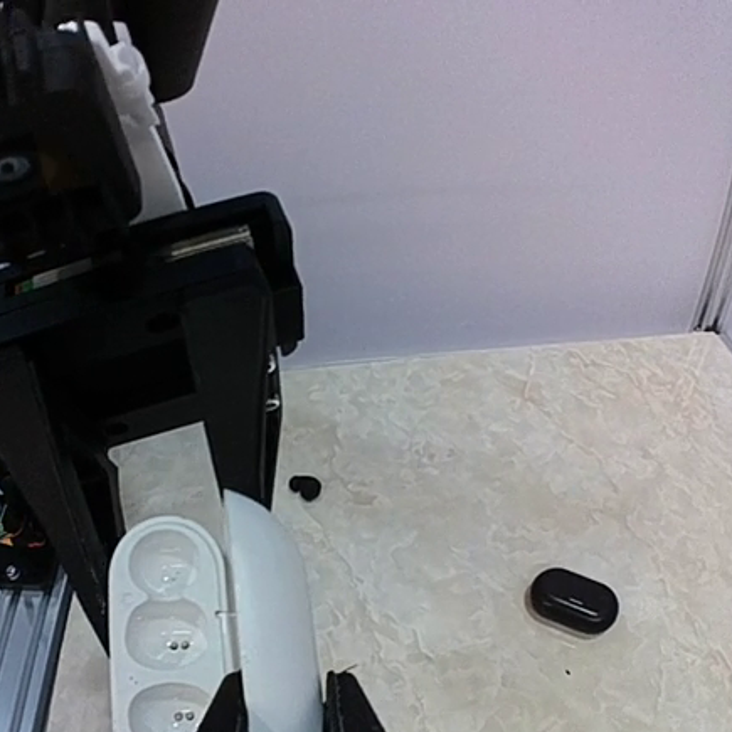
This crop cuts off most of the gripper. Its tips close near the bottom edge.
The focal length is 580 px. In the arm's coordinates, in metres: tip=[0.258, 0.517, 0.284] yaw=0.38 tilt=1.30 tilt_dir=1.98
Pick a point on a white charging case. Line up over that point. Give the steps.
White charging case: pixel (199, 615)
Where the gripper would land: (288, 697)
Error right in the image ≈ -0.016 m
Error up in the image ≈ 0.016 m
Image right, in the arm's axes = (cos(yaw), sin(yaw)) = (cos(0.38), sin(0.38)) = (0.929, 0.371)
Image up, in the arm's axes = (-sin(yaw), cos(yaw)) = (-0.371, 0.929)
Move = error right × image right + error up × image up = -0.016 × (0.929, 0.371) + 0.016 × (-0.371, 0.929) = (-0.021, 0.009) m
New position = tip + move = (0.258, 0.517) + (-0.021, 0.009) = (0.237, 0.526) m
Length of the move = √((-0.021)² + 0.009²) = 0.023 m
Lined up already (within 0.02 m)? 0.023 ≥ 0.02, so no
